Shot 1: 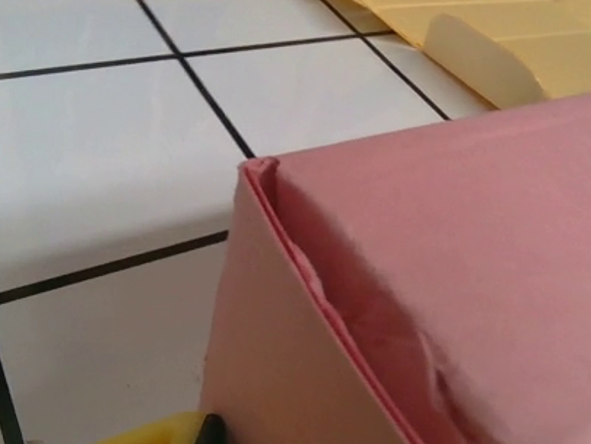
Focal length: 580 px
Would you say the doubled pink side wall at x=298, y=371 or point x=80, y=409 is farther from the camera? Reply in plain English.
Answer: Out of the doubled pink side wall at x=298, y=371 and point x=80, y=409, the one further from the camera is point x=80, y=409.
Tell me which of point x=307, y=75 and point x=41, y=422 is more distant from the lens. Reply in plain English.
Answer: Of point x=307, y=75 and point x=41, y=422, the one with the larger depth is point x=307, y=75.
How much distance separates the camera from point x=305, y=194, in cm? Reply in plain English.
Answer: The distance between the lens and point x=305, y=194 is 7.0 centimeters.
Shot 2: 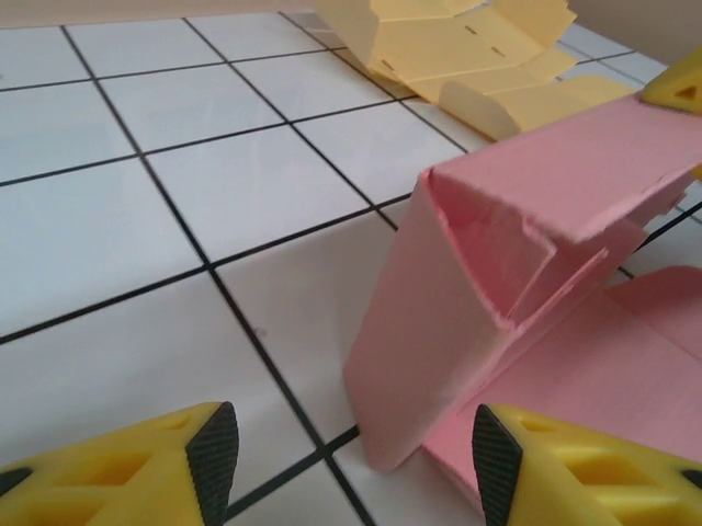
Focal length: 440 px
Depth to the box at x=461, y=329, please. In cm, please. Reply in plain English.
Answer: Judging by eye, the box at x=461, y=329 is 9.6 centimeters from the camera.
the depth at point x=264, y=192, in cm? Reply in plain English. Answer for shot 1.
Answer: The camera sees point x=264, y=192 at a depth of 7.2 centimeters.
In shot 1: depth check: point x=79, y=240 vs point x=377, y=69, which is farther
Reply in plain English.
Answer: Comparing how far point x=79, y=240 and point x=377, y=69 are from the camera, the farther is point x=377, y=69.
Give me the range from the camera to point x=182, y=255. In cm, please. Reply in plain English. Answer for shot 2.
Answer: From where the picture was taken, point x=182, y=255 is about 20.6 centimeters away.
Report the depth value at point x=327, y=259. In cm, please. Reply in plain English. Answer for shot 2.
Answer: Seen from the camera, point x=327, y=259 lies at a depth of 21.8 centimeters.
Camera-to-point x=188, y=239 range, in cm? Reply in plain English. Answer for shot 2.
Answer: The distance between the camera and point x=188, y=239 comes out to 21.4 centimeters.
